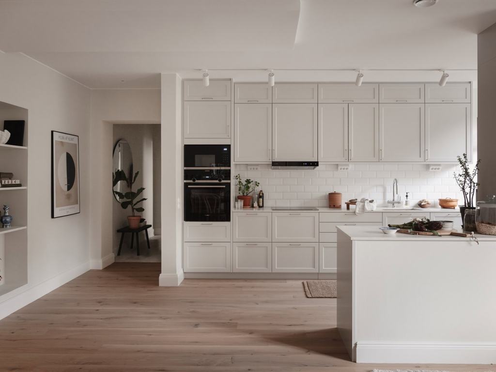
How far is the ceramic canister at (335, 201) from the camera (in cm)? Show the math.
Edges: (335, 191), (335, 208)
Physical size ≈ 25.2 cm
Size in pixels = 208 - 191 = 17 px
Focal length ≈ 350 px
Depth = focal length × physical size / size in pixels = 350 × 25.2 / 17 = 518.8 cm
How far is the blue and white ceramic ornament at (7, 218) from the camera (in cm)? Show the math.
Edges: (6, 204), (6, 228)
Physical size ≈ 24.8 cm
Size in pixels = 228 - 204 = 24 px
Depth = focal length × physical size / size in pixels = 350 × 24.8 / 24 = 361.7 cm
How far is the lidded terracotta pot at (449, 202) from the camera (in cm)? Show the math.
Edges: (438, 203), (457, 203)
Physical size ≈ 27.3 cm
Size in pixels = 457 - 438 = 19 px
Depth = focal length × physical size / size in pixels = 350 × 27.3 / 19 = 502.9 cm
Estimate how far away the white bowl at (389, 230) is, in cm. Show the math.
Edges: (379, 228), (397, 231)
Physical size ≈ 13.7 cm
Size in pixels = √((397 - 379)² + (231 - 228)²) = 18 px
Depth = focal length × physical size / size in pixels = 350 × 13.7 / 18 = 266.4 cm
